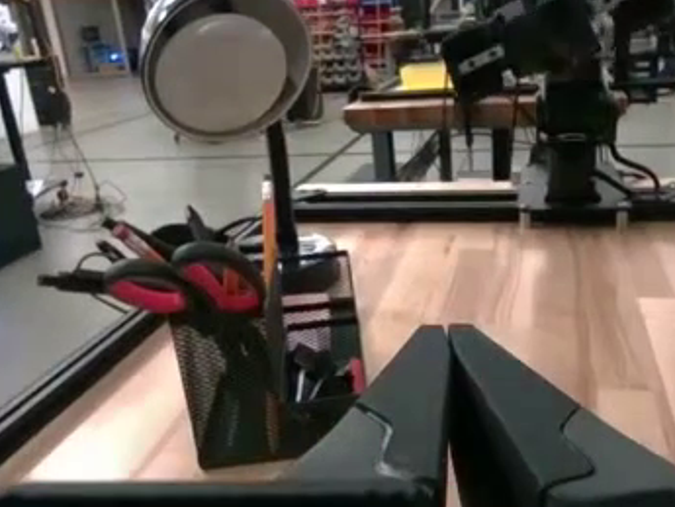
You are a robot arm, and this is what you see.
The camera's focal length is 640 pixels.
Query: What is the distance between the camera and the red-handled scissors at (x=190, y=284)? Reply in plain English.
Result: By my estimate, the red-handled scissors at (x=190, y=284) are 34.1 cm from the camera.
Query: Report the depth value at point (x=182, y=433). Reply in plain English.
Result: From the lens, point (x=182, y=433) is about 41.9 cm away.
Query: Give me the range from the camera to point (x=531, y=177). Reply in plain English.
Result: The depth of point (x=531, y=177) is 80.5 cm.
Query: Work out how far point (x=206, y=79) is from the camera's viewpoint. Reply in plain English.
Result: The image puts point (x=206, y=79) at a depth of 45.4 cm.
